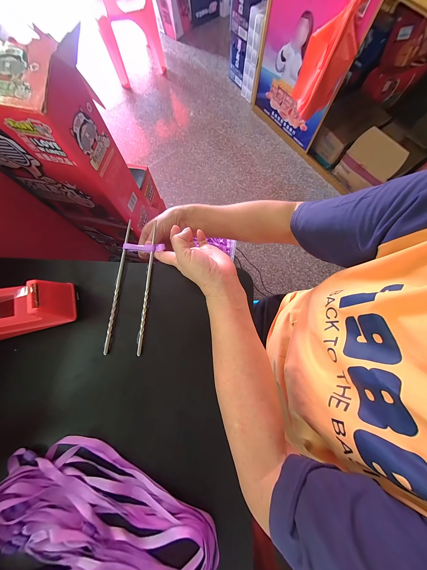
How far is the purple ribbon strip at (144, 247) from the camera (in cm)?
31.6
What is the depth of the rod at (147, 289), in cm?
30.3
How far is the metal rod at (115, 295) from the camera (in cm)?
30.4
